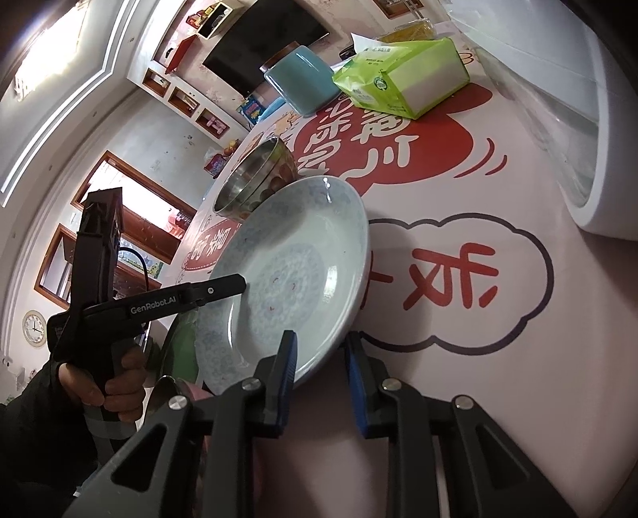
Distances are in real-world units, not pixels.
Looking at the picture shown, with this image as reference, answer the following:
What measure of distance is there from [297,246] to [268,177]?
75 mm

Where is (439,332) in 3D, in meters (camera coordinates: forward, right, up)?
(0.103, 0.056, -0.027)

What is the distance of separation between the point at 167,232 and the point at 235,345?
4.191 m

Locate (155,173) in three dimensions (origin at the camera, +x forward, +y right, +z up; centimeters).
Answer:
(270.6, -236.6, 145.1)

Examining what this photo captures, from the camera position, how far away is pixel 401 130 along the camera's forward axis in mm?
192

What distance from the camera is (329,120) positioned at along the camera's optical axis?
312 mm

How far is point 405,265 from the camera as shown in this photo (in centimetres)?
13.2

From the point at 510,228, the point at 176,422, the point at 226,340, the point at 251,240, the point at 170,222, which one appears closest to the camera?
the point at 176,422

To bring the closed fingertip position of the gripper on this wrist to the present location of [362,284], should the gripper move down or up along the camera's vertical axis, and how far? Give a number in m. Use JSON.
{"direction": "up", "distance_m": 0.032}

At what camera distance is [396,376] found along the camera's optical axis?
0.350 feet

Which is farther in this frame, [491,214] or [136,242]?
[136,242]

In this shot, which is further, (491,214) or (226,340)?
(226,340)

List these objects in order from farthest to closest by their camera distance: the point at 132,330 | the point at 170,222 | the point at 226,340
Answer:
the point at 170,222 → the point at 226,340 → the point at 132,330

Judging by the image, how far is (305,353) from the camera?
5.51 inches

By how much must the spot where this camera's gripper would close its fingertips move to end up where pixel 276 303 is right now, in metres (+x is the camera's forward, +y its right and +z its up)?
(0.053, -0.034, 0.015)

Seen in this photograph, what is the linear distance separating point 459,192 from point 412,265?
0.057 m

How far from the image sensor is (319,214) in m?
0.189

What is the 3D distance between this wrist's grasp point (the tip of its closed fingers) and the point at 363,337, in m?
0.022

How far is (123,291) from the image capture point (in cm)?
305.0

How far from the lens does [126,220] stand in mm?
2741

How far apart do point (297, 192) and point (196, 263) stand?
285 mm

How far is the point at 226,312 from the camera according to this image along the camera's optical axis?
20.6 centimetres

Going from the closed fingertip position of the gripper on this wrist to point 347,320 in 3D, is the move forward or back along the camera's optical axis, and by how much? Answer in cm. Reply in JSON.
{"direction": "back", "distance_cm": 2.1}

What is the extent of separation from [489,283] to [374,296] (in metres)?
0.065

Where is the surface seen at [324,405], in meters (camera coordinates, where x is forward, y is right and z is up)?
(0.124, 0.003, -0.073)

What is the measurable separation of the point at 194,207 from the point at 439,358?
12.678 ft

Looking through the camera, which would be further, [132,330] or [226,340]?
[226,340]
